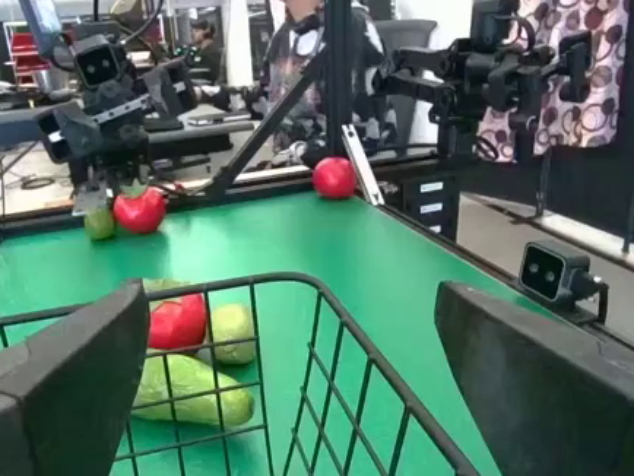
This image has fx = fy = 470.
Input: What is the current distance between the fingertips and the cucumber at <192, 374>? Reply in plain English.
Output: The cucumber at <192, 374> is located 9.3 inches from the end effector's fingertips.
